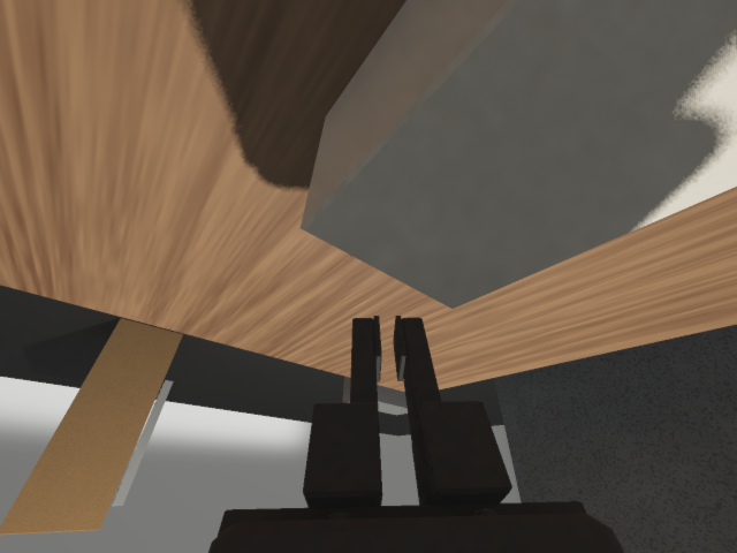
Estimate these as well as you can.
In this picture, how far from the camera is the box at (x=524, y=135)?
A. 6.5 centimetres
B. 9.4 centimetres
C. 4.5 centimetres
C
Going by depth from the camera, is the point at (x=106, y=272) the nearer one relative to the point at (x=730, y=341)?
A. Yes
B. No
A
how far behind the point at (x=635, y=417), depth-wise, is the point at (x=74, y=453)?
A. 304.6 centimetres
B. 169.3 centimetres
C. 94.1 centimetres
D. 548.2 centimetres
C
